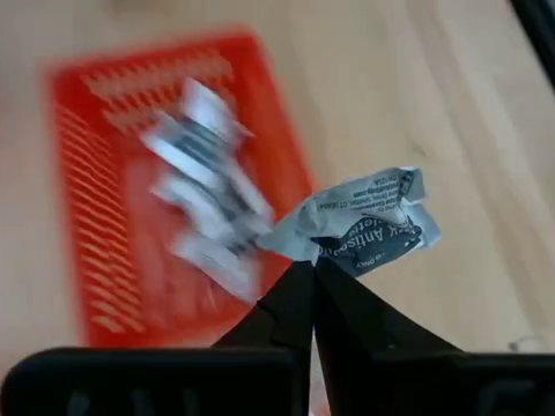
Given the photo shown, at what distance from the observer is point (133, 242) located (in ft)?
0.73

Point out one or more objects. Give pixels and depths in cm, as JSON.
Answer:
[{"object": "crumpled sachet", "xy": [361, 220], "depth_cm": 10.3}, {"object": "red basket", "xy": [95, 208], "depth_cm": 19.3}]

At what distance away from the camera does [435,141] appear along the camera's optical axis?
266 mm

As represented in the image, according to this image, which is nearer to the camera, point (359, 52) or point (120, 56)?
point (120, 56)

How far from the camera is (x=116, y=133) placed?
23.7cm

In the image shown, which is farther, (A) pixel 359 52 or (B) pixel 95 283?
(A) pixel 359 52

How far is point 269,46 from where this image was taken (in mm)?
285

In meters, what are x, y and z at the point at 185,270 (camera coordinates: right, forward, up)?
(-0.054, 0.220, -0.037)

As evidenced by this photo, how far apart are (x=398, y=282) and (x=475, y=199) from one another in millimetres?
84

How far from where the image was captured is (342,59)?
0.936ft

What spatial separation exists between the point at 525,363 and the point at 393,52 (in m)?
0.30

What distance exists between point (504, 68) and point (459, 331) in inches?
8.41

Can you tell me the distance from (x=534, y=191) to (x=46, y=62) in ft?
1.17

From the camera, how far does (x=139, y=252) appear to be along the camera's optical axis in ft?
0.73

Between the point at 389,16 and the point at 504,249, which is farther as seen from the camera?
the point at 389,16

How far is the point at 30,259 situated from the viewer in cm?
21.7

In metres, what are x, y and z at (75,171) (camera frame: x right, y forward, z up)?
(-0.100, 0.184, 0.018)

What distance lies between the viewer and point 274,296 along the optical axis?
0.269 ft
